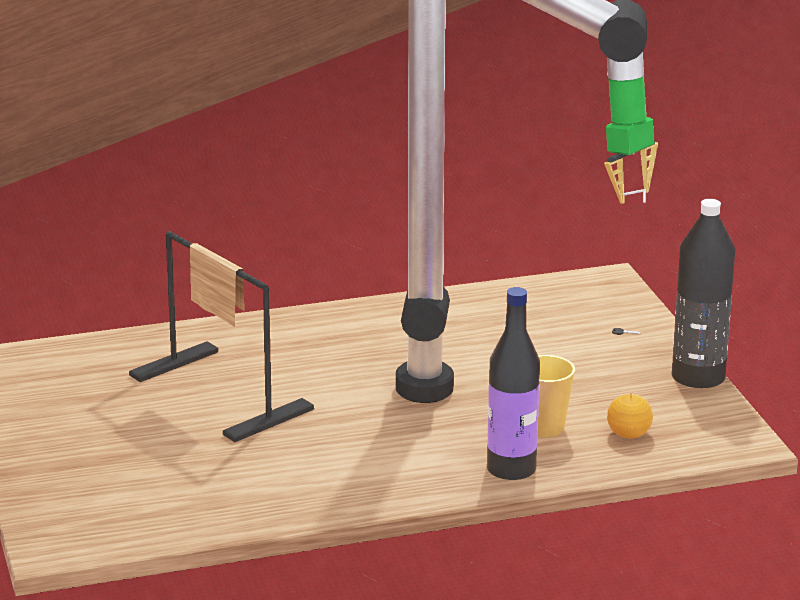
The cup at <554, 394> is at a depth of 3.64 meters.
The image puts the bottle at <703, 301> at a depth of 3.76 meters.
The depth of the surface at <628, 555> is 4.71 meters.
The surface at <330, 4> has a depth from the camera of 7.05 meters.
